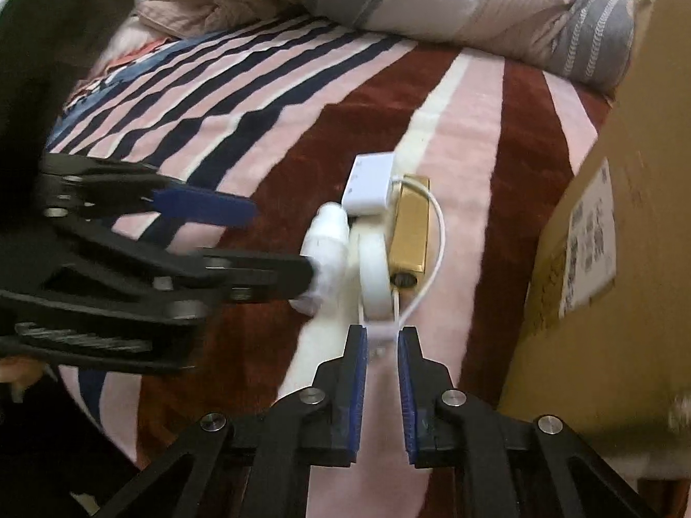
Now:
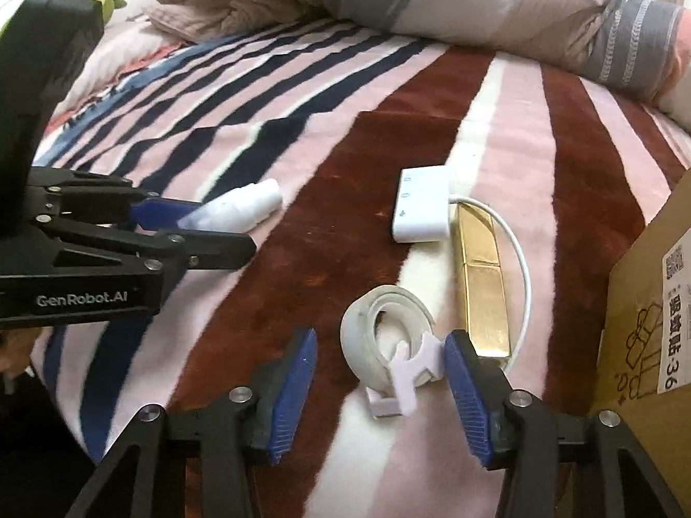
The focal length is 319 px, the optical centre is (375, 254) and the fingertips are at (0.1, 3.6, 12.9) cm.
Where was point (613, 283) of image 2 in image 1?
[540, 245]
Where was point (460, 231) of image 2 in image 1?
[399, 203]
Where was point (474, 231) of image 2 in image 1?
[410, 203]
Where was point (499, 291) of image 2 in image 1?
[421, 239]
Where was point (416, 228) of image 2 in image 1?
[360, 203]
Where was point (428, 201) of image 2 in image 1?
[372, 182]
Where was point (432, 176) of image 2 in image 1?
[378, 161]
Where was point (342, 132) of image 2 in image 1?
[309, 121]
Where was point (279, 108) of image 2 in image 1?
[257, 101]
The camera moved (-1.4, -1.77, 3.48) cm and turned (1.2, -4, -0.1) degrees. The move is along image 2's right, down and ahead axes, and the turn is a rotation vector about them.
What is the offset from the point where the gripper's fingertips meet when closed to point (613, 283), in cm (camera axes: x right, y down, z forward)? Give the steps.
Match in image 1: (540, 245)
Lens distortion: too large to triangulate
Depth by eye ≈ 13.6 cm
Right of the camera ≈ 12.8 cm
Down from the camera ≈ 1.5 cm
From the fingertips = (right, down, depth) − fingertips = (12.8, 1.5, 13.6) − (0.1, 3.6, 12.9) = (12.7, -2.1, 0.7) cm
Between the fingers? no
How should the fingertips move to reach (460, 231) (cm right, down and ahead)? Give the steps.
Match in image 1: (399, 203)
Lens distortion: too large to triangulate
Depth by eye ≈ 14.8 cm
Right of the camera = (x − centre x) × depth / focal length = (460 − 375) × 14.8 / 319 = 3.9 cm
Down from the camera = (y − centre y) × depth / focal length = (231 − 254) × 14.8 / 319 = -1.1 cm
From the fingertips = (right, down, depth) − fingertips = (3.9, -1.1, 14.8) − (0.1, 3.6, 12.9) = (3.8, -4.7, 1.9) cm
Between the fingers? no
